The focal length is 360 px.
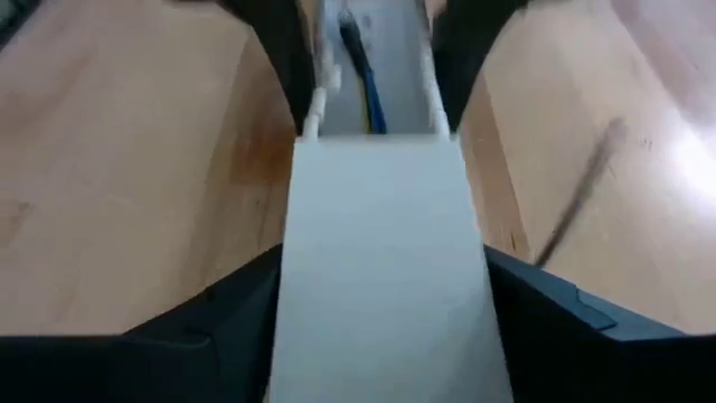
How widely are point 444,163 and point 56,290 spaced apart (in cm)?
15.0

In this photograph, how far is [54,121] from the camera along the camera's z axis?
183mm

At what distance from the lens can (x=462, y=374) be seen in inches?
3.08

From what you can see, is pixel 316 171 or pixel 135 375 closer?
pixel 135 375

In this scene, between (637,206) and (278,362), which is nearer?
(278,362)

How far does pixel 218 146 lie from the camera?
0.567 ft

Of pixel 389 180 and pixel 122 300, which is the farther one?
pixel 122 300

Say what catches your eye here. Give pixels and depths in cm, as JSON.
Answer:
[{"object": "white cover", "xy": [380, 258], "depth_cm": 9.2}]

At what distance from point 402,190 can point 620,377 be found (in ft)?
0.207

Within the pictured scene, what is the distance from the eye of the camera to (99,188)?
0.160 m

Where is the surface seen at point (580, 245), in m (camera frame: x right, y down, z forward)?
(0.087, 0.017, 0.141)

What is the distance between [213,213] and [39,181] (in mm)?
85

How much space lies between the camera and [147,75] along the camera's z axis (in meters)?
0.200

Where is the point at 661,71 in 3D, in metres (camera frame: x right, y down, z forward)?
(0.163, -0.070, 0.192)

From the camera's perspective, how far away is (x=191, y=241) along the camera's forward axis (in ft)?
0.481

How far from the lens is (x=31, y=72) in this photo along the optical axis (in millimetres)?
203

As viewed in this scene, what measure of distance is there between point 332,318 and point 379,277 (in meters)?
0.015

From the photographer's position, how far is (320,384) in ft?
0.255
